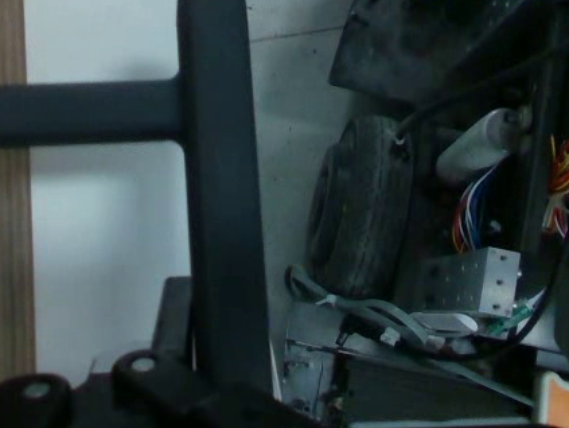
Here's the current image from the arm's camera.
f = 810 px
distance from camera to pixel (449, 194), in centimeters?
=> Estimated at 63.8 centimeters.
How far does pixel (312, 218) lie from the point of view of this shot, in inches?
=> It's about 28.3 inches away.
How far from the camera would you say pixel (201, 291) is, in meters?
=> Looks like 0.157 meters.
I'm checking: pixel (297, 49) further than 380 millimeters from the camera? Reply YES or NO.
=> YES
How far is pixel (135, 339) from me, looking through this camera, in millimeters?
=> Its depth is about 227 millimeters.
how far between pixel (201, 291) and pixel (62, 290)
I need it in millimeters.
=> They're about 84 millimeters apart.
